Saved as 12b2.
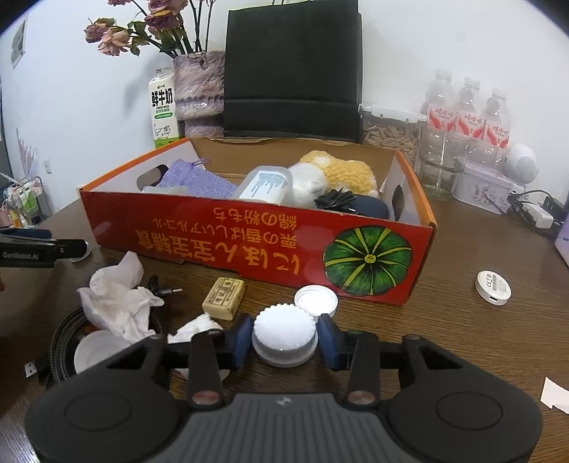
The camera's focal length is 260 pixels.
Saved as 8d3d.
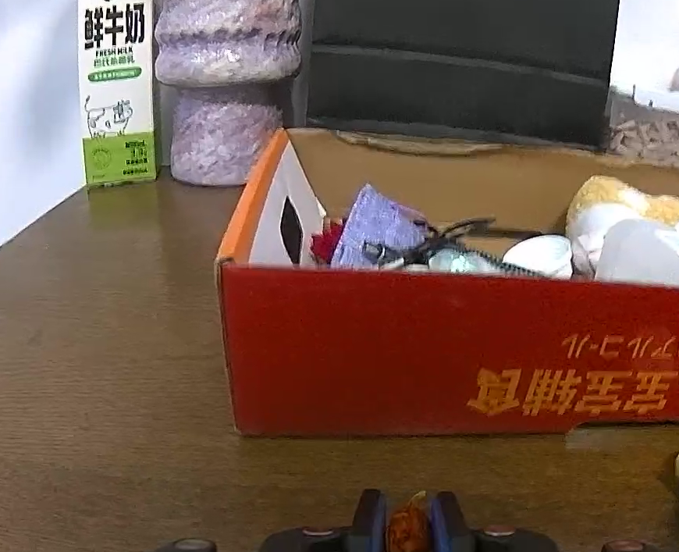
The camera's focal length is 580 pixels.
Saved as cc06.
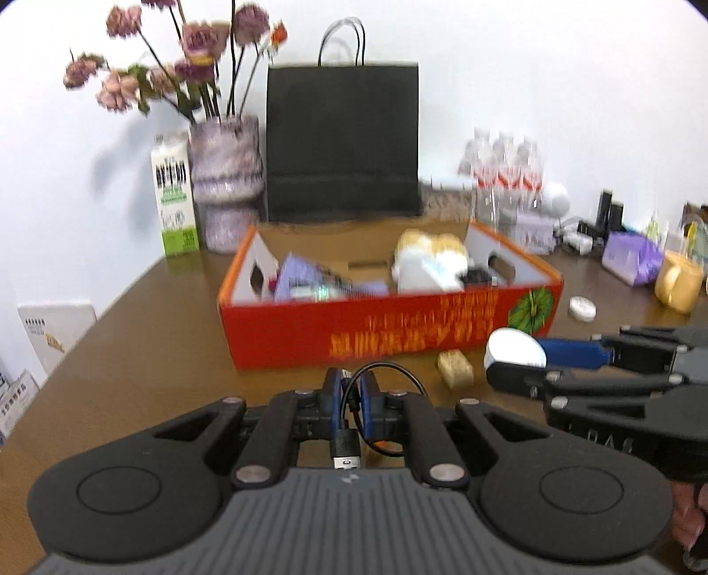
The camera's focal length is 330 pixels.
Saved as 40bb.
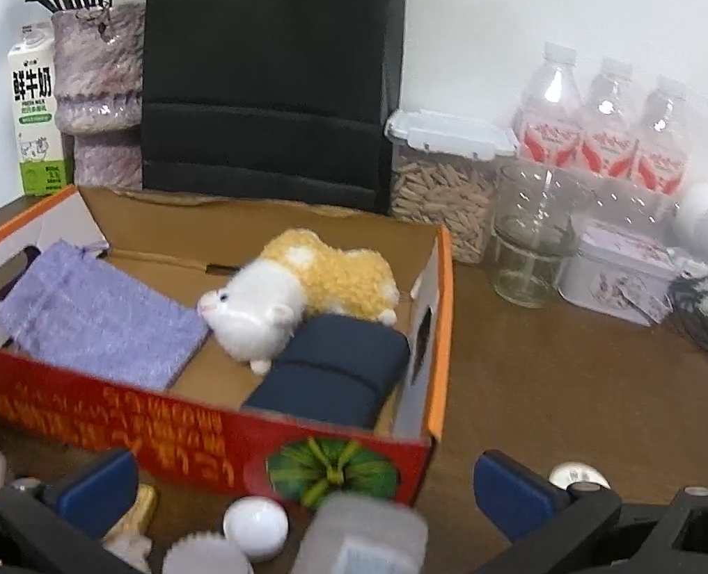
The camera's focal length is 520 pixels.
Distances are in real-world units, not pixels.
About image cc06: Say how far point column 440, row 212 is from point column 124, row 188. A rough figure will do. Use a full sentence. Measured point to point, point column 440, row 212 and point column 124, row 188 are 27 in apart.
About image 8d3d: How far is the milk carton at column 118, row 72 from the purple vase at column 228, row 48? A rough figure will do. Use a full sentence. The straight-line distance between the milk carton at column 118, row 72 and the purple vase at column 228, row 48 is 5 in.
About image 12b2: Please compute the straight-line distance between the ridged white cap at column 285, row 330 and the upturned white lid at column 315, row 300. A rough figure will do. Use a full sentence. The vector from the ridged white cap at column 285, row 330 to the upturned white lid at column 315, row 300 has a length of 2 in.
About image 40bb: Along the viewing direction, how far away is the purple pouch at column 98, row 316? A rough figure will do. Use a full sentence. The purple pouch at column 98, row 316 lies at roughly 13 in from the camera.
